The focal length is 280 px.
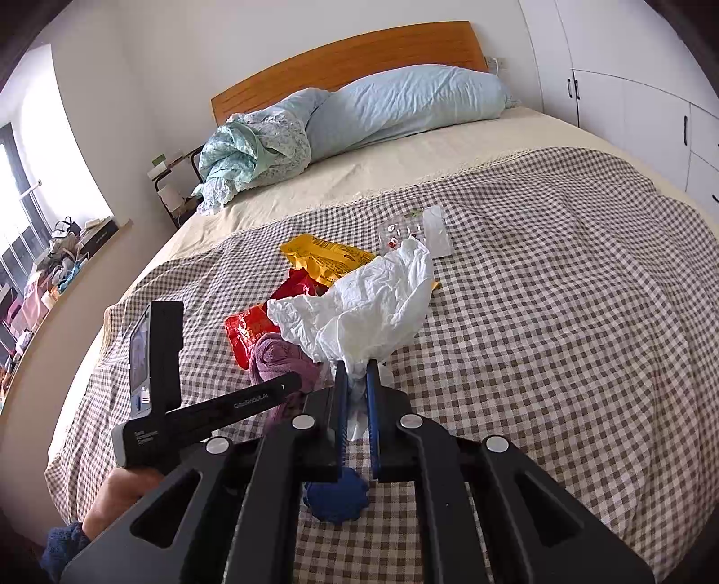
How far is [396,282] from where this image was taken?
0.138 metres

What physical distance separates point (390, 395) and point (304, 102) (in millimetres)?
1155

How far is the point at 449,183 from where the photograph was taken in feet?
1.724

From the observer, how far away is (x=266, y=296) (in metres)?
0.431

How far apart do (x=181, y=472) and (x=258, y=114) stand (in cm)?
112.8

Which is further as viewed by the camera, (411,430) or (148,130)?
(148,130)

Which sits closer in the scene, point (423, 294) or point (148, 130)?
point (423, 294)

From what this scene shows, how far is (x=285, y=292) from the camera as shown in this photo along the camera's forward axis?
12.89 inches

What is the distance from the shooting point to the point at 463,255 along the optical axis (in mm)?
356

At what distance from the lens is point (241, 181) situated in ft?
2.978

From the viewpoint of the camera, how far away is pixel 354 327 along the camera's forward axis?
12.2 centimetres

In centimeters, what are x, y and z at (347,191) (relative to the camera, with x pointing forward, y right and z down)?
(66.0, -2.7, -26.7)

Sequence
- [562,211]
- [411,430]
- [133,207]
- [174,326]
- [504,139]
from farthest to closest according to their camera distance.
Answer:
[133,207]
[504,139]
[562,211]
[174,326]
[411,430]

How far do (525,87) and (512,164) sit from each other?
1574mm

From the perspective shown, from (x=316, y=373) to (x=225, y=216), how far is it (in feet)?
2.714

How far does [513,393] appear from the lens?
0.684 ft

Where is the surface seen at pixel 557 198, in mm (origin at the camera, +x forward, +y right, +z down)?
(373, 354, -176)

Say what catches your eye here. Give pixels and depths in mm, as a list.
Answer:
- crumpled white plastic bag [360,309]: 129 mm
